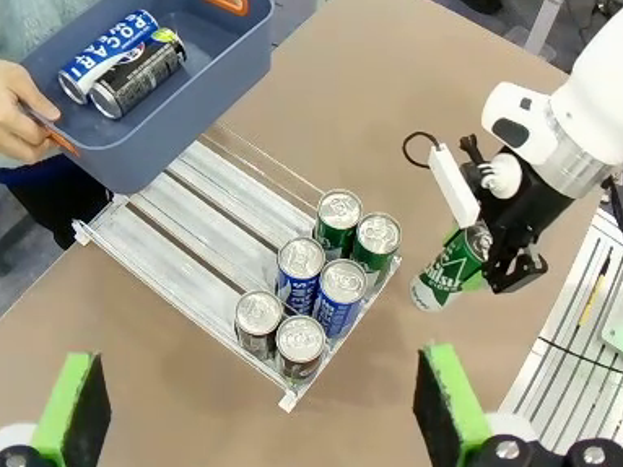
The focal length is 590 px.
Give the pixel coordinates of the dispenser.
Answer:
(196, 210)

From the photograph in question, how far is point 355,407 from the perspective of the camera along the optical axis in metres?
0.710

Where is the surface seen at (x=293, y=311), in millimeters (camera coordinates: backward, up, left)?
(-705, -94, 21)

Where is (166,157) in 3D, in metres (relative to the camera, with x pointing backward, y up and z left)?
(-0.625, 0.083, 0.158)

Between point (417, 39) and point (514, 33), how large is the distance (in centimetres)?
147.0

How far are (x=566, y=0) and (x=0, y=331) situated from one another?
2728 millimetres

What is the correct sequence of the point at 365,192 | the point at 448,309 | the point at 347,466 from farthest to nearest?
the point at 365,192 > the point at 448,309 > the point at 347,466

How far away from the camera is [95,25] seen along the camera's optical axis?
2.103 ft

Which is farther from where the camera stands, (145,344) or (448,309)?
(448,309)

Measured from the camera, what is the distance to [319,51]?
38.35 inches

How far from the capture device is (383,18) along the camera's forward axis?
1022 millimetres

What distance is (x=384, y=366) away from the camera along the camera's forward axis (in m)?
0.737

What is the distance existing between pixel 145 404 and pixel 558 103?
57.2 centimetres

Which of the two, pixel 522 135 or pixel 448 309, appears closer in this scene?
pixel 522 135

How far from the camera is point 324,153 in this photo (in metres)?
0.876

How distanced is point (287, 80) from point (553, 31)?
75.88 inches

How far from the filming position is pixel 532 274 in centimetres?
53.8

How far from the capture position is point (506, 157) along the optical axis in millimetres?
496
